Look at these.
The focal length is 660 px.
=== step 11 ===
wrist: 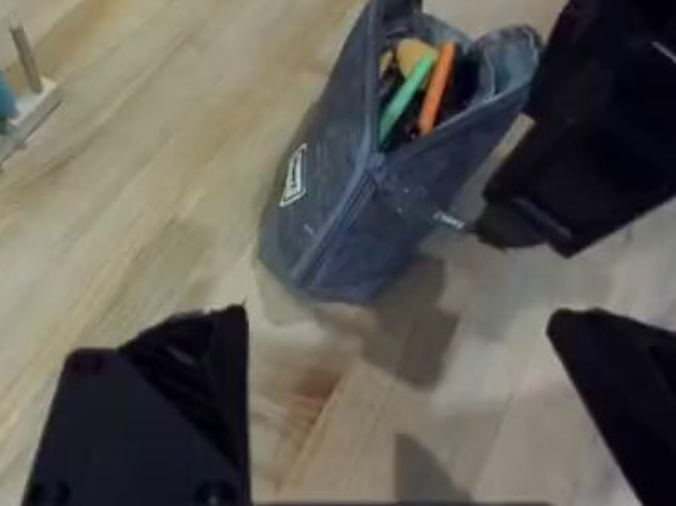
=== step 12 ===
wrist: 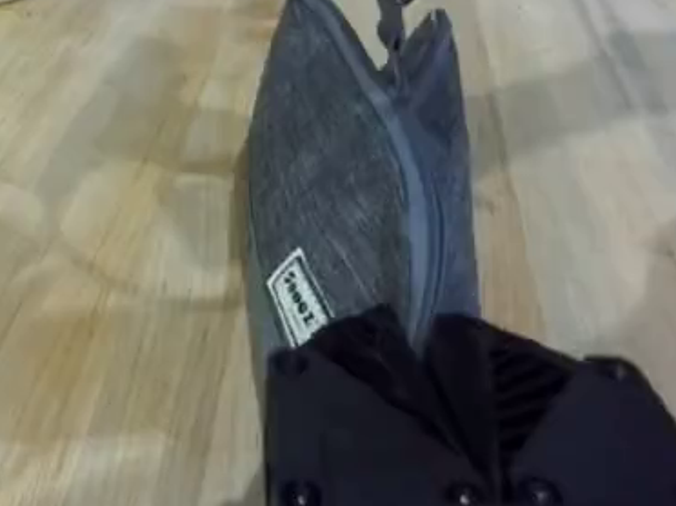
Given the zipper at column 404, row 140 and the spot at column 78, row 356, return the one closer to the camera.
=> The zipper at column 404, row 140
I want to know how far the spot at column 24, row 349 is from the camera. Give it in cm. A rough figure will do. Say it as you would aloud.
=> Twenty-five centimetres
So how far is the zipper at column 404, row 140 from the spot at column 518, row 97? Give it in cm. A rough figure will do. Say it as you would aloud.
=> Twenty-eight centimetres
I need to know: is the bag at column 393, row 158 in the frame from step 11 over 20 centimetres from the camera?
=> Yep
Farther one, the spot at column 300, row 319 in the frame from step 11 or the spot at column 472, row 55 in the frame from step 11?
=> The spot at column 472, row 55 in the frame from step 11
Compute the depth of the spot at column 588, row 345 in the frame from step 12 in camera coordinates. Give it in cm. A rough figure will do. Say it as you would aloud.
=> Thirty-one centimetres
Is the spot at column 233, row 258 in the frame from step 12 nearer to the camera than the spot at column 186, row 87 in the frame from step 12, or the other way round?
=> The spot at column 233, row 258 in the frame from step 12
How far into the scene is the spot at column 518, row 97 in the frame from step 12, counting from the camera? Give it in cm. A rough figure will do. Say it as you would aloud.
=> Forty-five centimetres
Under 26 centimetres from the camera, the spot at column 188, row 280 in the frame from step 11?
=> Nope
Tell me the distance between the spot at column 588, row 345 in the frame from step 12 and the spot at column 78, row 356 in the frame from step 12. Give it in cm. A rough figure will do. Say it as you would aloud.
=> Twenty-two centimetres
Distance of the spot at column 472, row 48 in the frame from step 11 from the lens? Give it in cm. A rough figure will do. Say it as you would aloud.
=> Forty-nine centimetres
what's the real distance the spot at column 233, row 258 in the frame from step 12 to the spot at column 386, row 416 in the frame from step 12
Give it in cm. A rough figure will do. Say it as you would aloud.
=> Nineteen centimetres
